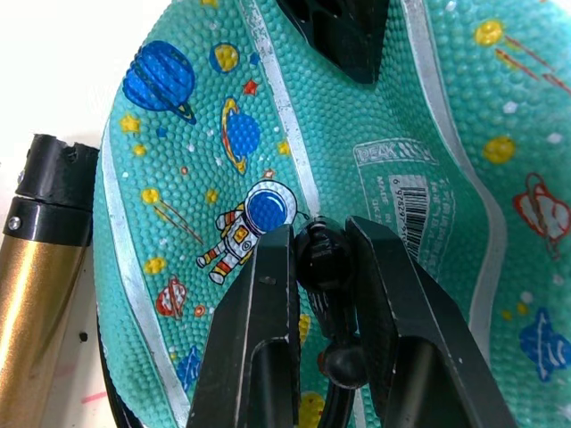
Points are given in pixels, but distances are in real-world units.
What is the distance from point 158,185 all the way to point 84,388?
12.1 cm

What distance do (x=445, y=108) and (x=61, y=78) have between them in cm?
14.9

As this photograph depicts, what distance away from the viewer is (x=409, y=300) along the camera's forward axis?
0.066 meters

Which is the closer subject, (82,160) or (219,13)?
(219,13)

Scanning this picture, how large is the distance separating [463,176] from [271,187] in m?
0.060

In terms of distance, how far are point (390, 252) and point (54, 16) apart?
6.32 inches

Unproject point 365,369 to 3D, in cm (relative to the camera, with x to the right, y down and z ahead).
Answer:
(1.9, 3.9, 8.4)

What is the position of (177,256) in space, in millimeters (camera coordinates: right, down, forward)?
(-31, 13, 99)

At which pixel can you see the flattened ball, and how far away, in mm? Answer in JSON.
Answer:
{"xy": [375, 115], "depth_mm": 103}

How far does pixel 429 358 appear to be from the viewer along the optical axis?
0.060 m

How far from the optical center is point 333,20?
0.091m

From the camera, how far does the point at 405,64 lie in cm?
8.2

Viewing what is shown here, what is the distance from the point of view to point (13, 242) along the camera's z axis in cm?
12.3

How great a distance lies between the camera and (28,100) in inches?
5.50

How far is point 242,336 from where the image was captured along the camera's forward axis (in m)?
0.062

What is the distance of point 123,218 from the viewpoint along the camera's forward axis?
0.303ft

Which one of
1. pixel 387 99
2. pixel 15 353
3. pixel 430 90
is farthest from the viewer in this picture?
pixel 15 353

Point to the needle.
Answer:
[323, 259]

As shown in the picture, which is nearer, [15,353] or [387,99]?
[387,99]
